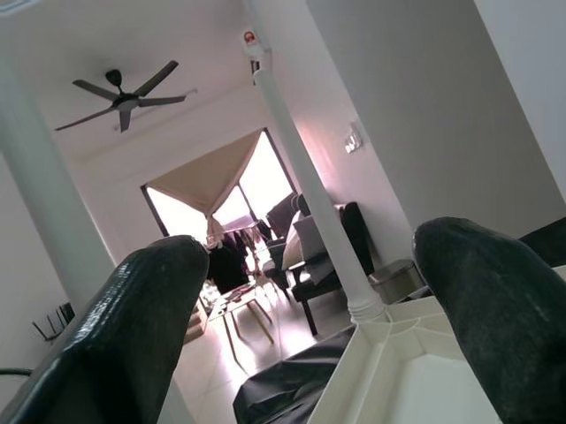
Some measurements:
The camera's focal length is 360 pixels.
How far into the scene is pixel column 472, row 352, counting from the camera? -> About 77 millimetres
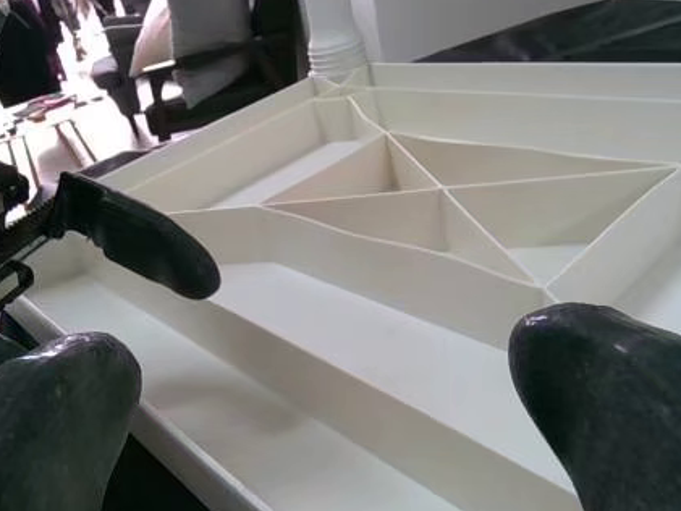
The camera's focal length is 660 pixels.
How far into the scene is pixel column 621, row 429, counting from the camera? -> About 77 millimetres
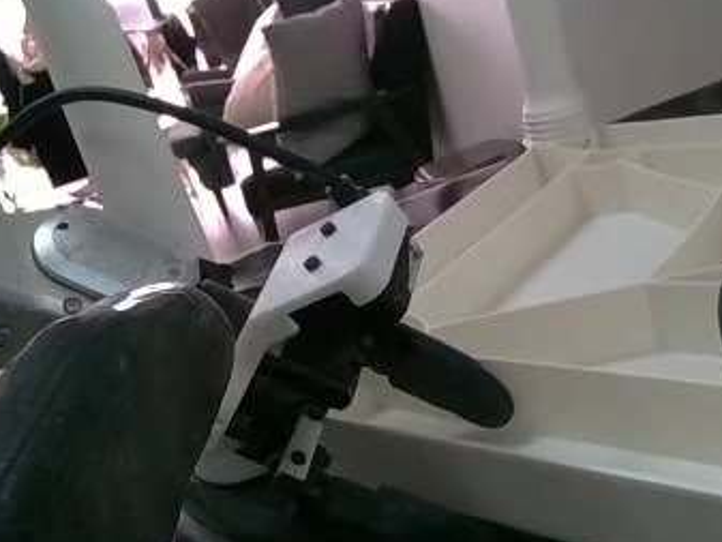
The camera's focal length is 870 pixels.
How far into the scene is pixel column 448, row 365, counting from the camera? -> About 295 millimetres
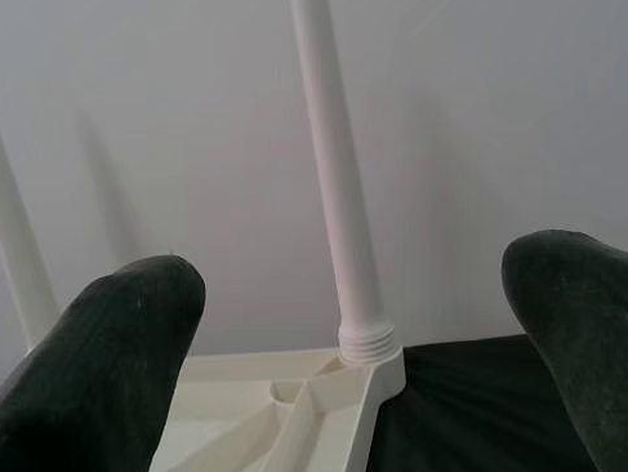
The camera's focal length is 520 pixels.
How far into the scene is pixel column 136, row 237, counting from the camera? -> About 615 millimetres
